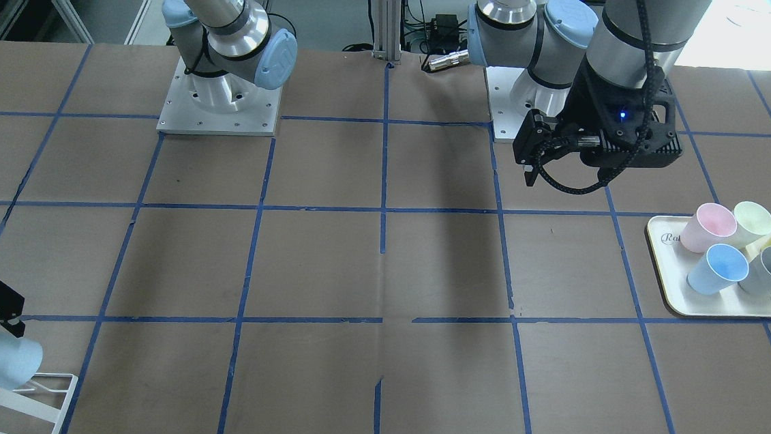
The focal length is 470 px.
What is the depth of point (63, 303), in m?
0.84
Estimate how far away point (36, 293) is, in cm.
84.4
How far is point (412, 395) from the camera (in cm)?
79.0
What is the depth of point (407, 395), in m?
0.79
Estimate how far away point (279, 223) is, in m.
0.94
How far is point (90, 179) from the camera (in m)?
0.98
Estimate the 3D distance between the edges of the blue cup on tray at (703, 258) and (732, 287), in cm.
7.3
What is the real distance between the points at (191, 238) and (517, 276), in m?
0.63
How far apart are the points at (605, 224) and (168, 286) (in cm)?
85.8
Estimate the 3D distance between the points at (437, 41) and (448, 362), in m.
1.86
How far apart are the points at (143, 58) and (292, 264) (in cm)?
70.2
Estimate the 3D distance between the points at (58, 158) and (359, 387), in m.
0.80
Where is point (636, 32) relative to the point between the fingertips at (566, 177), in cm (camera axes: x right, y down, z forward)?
-0.7, -8.4, -20.4
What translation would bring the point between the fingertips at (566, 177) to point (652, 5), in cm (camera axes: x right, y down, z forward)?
-0.5, -9.5, -22.6
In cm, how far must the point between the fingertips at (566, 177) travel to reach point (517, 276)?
35.5
